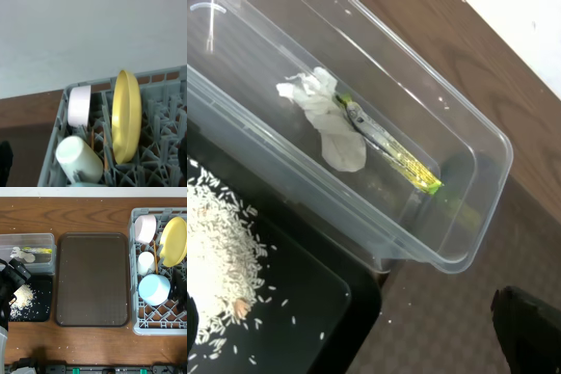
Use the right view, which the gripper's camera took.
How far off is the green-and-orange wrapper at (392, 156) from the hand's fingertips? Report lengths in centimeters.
about 23.2 centimeters
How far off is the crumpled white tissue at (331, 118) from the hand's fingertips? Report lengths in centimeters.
about 22.3 centimeters
